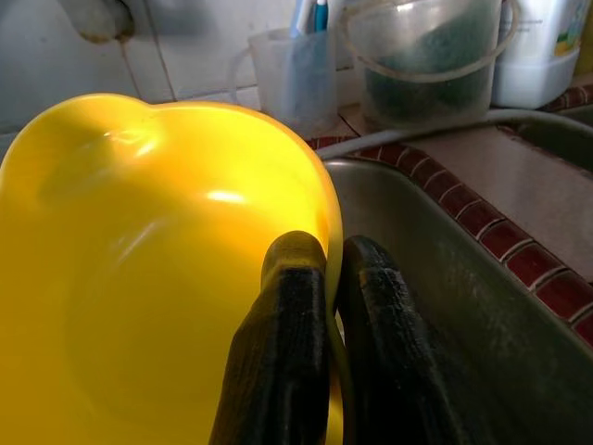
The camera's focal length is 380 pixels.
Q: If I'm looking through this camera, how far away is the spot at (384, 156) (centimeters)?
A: approx. 29.0 cm
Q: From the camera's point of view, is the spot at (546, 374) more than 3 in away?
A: yes
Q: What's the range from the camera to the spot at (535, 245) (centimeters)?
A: approx. 17.9 cm
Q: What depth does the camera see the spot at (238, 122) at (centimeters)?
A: approx. 12.8 cm
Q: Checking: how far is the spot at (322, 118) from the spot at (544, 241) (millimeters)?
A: approx. 194 mm
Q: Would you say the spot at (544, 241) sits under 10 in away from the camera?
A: yes
